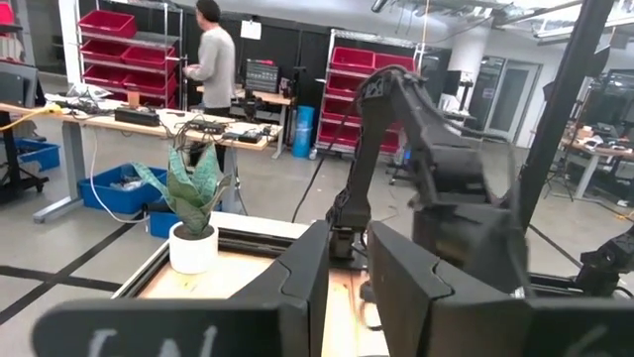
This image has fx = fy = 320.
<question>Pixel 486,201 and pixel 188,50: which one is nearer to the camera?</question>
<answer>Pixel 486,201.</answer>
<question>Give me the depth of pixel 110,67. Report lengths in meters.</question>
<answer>4.36 m.</answer>
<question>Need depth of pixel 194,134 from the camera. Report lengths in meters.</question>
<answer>1.98 m.</answer>
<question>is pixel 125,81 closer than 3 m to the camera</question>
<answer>No.</answer>
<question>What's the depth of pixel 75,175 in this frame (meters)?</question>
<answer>2.50 m.</answer>
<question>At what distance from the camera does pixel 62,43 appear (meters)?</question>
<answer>4.61 m.</answer>
